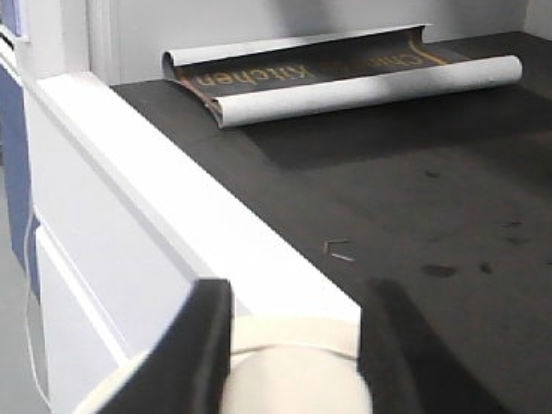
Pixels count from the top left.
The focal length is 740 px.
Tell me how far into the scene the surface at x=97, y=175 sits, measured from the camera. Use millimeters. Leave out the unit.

752

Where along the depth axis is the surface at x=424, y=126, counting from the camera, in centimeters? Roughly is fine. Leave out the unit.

87

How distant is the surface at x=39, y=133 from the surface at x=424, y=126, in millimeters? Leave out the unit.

475

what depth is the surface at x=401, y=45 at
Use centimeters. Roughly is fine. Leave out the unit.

110

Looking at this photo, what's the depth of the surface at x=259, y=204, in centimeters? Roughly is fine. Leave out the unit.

66

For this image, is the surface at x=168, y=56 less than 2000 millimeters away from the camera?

Yes

